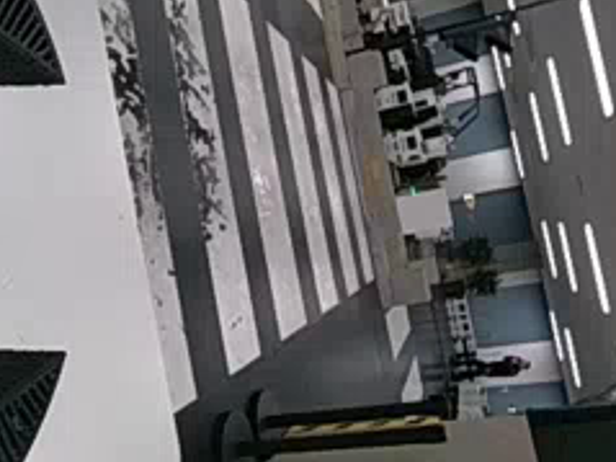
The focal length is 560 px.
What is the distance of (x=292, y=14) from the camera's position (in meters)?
5.045

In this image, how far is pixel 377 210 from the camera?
7274 mm

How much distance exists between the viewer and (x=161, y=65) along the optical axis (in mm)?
2416

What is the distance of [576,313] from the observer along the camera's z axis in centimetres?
1054.9

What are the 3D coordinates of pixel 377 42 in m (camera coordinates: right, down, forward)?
(0.910, -2.513, 7.490)

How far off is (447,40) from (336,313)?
3.572 meters

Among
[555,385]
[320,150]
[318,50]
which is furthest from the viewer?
[555,385]

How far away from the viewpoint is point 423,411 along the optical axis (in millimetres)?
2618

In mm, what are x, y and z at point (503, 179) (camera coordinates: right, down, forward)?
(4926, -1322, 14654)

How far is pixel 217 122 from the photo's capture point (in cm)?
293.1

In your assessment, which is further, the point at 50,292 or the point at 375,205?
the point at 375,205

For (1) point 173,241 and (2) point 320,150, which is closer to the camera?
(1) point 173,241

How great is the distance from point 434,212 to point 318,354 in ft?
18.208

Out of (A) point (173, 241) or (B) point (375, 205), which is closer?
(A) point (173, 241)

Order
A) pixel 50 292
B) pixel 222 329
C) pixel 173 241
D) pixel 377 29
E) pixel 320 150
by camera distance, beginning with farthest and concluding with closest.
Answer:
pixel 377 29
pixel 320 150
pixel 222 329
pixel 173 241
pixel 50 292

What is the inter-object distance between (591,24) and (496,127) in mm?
9048

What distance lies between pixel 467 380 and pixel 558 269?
4170 millimetres

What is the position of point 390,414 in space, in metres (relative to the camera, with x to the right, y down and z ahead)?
(0.367, 0.833, 2.614)

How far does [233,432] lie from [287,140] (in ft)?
7.620

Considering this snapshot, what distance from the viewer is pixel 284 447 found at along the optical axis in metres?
2.305

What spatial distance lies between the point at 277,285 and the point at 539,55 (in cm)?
726.7

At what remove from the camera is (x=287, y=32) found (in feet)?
15.647

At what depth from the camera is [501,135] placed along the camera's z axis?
48.082 feet
